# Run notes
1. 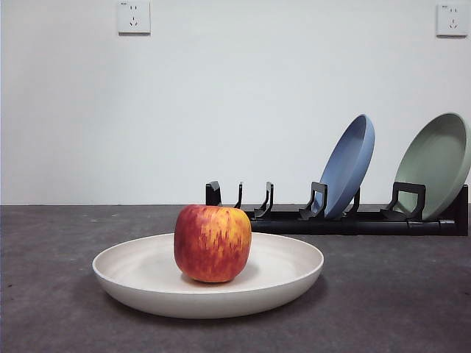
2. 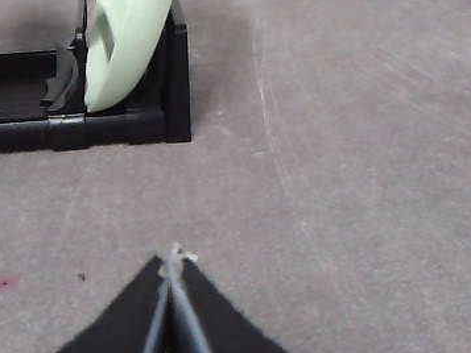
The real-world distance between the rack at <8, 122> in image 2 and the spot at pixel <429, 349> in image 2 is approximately 266 mm.
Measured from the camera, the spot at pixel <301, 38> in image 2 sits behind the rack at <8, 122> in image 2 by 148 mm.
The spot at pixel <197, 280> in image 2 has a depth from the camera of 115 mm.
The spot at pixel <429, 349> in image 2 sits 261 mm from the camera.
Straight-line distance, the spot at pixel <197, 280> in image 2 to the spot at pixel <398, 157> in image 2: 278 mm.
